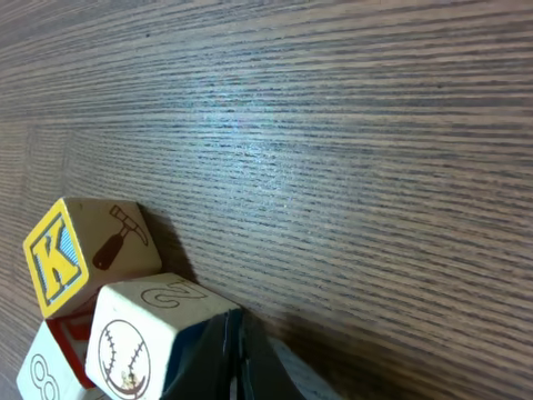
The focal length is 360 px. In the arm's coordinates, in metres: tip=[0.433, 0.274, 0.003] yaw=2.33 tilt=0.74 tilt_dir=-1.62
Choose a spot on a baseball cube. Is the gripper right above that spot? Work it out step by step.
Baseball cube: pixel (140, 332)
Going straight down, the gripper lands at: (257, 320)
Offset right in the picture ≈ -0.017 m
Offset up in the picture ≈ 0.001 m
Picture right, in the arm's axes = (cos(yaw), sin(yaw)) = (cos(2.33), sin(2.33)) = (-0.688, 0.725)
Picture up, in the arm's axes = (-sin(yaw), cos(yaw)) = (-0.725, -0.688)
Move = offset right × picture right + offset up × picture up = -0.017 × (-0.688, 0.725) + 0.001 × (-0.725, -0.688) = (0.011, -0.013) m
Target = tip + move = (0.433, 0.274) + (0.011, -0.013) = (0.444, 0.261) m
Distance to move = √(0.011² + (-0.013)²) = 0.017 m
Lined up (within 0.02 m)? 0.017 < 0.02, so yes
